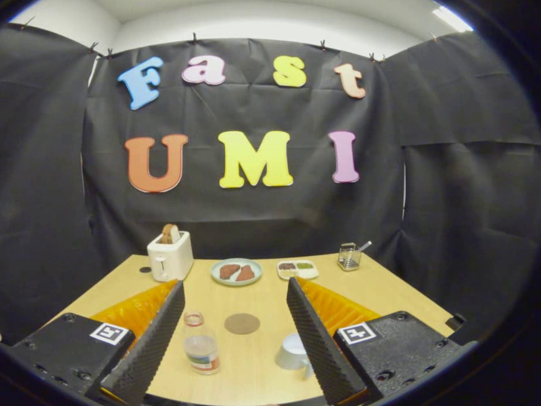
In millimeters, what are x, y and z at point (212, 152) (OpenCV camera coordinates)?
(-262, -267, 933)

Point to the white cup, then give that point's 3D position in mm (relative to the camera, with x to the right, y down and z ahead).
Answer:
(292, 351), at (58, 321, 314)

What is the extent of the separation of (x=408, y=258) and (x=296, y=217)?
0.777 meters

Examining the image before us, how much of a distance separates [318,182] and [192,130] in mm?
664

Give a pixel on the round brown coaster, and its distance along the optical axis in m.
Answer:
[241,324], 0.479 m

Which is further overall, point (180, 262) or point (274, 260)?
point (274, 260)

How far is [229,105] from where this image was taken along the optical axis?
925 mm

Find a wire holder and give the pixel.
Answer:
(349, 256)

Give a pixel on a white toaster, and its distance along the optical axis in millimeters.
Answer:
(169,256), 650 millimeters

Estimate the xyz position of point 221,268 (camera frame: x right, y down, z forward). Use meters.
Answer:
(-0.186, 0.298, 0.793)

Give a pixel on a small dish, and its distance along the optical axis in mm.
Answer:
(297,270), 794 mm

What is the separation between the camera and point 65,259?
61.7 centimetres

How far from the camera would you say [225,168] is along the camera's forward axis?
3.117ft

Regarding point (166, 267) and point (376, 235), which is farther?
point (376, 235)

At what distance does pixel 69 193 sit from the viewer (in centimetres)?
66.9

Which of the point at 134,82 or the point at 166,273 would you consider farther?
the point at 134,82

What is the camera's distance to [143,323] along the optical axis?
0.255 feet

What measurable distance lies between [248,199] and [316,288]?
858mm

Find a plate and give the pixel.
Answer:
(237, 271)

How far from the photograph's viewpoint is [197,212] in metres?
0.935

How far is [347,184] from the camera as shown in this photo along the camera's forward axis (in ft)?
3.458

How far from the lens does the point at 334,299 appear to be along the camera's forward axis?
4.41 inches

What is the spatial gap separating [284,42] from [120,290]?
161.1cm
